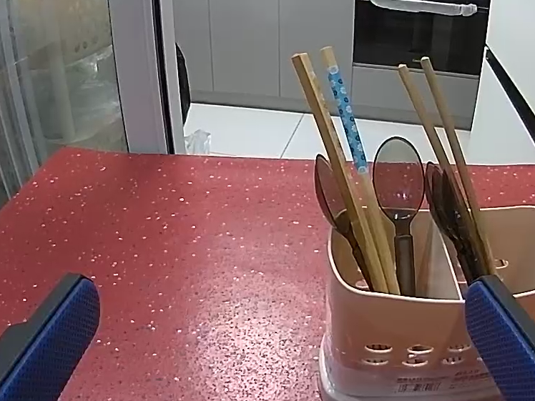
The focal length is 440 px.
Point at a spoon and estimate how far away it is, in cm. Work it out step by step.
Position in the image: (398, 169)
Edge pixels: (398, 137), (398, 281)
Size in the image = 281 − 137 = 144 px
Actual size ≈ 9.2 cm
Distance from the camera = focal length × actual size ÷ size in the image = 440 × 9.2 ÷ 144 = 28.1 cm
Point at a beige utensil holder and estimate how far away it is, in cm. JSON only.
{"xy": [393, 354], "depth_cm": 23.3}
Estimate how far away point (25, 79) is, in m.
0.69
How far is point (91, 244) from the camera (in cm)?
43.9
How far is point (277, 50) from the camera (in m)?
2.05
